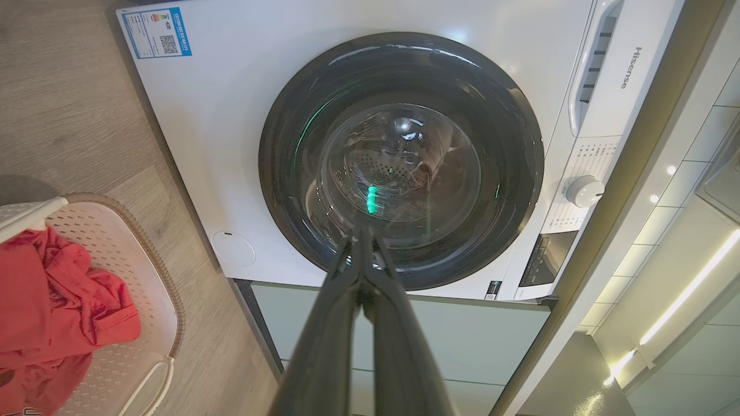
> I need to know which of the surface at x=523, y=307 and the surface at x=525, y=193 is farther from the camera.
surface at x=523, y=307
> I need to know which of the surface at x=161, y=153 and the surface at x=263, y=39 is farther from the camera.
surface at x=161, y=153
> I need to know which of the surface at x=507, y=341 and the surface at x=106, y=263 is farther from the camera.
surface at x=507, y=341
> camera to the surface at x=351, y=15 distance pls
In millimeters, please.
382
